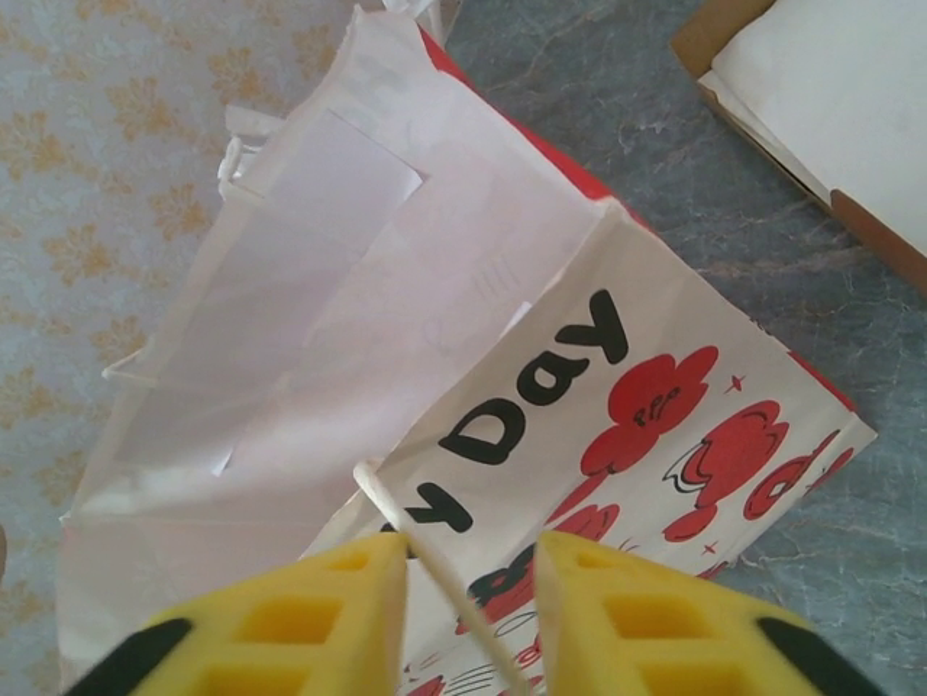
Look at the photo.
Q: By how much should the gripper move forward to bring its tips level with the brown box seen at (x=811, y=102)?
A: 0.263 meters
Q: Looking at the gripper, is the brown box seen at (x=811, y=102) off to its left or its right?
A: Right
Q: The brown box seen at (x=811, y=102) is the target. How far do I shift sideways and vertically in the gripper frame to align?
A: Right 0.186 meters, then up 0.057 meters
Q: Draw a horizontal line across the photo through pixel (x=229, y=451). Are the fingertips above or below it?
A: Below
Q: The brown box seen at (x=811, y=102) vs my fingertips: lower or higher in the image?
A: Higher
